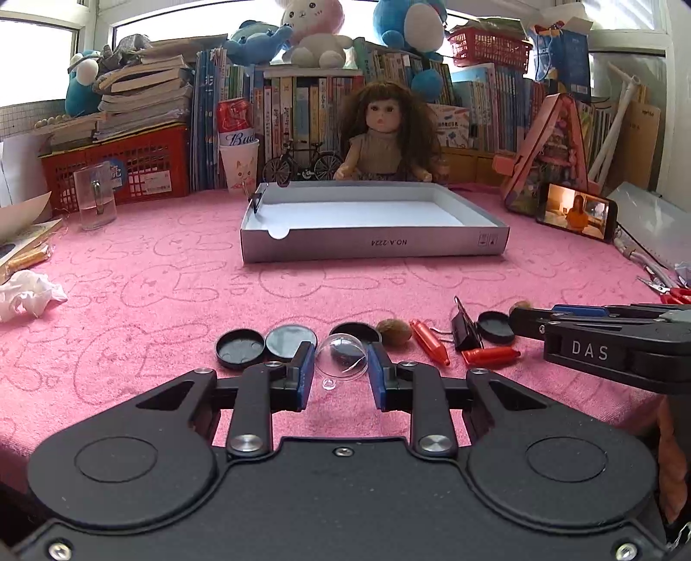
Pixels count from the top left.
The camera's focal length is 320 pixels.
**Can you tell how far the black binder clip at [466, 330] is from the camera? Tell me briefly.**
From the lens, the black binder clip at [466, 330] is about 209 mm away.

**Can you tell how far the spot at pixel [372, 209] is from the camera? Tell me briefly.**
From the lens, the spot at pixel [372, 209] is about 499 mm away.

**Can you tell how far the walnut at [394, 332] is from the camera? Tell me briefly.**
From the lens, the walnut at [394, 332] is about 211 mm away.

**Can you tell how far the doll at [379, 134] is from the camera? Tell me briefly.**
From the lens, the doll at [379, 134] is about 563 mm away.

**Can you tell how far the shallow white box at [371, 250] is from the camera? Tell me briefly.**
From the lens, the shallow white box at [371, 250] is about 330 mm away.

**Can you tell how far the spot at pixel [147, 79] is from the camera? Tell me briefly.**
From the lens, the spot at pixel [147, 79] is about 461 mm away.

